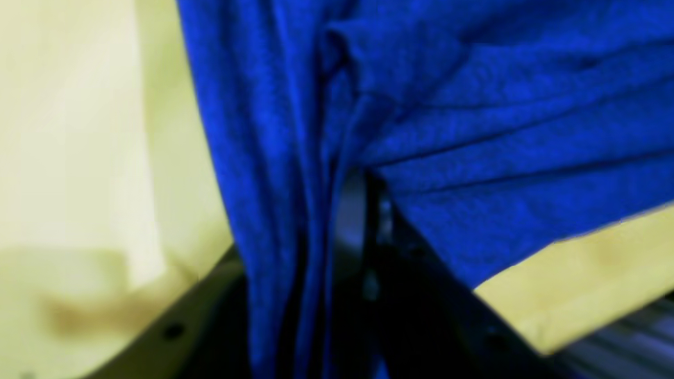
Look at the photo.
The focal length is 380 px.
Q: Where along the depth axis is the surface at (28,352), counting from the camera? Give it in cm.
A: 10.7
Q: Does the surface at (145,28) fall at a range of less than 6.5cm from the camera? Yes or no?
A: no
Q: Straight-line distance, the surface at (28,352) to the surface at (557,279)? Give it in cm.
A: 20.0
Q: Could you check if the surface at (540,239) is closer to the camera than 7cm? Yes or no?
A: no
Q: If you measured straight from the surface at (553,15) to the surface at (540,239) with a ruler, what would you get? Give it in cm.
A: 7.8
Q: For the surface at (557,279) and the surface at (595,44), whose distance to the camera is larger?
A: surface at (557,279)
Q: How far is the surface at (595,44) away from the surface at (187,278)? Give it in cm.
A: 16.0
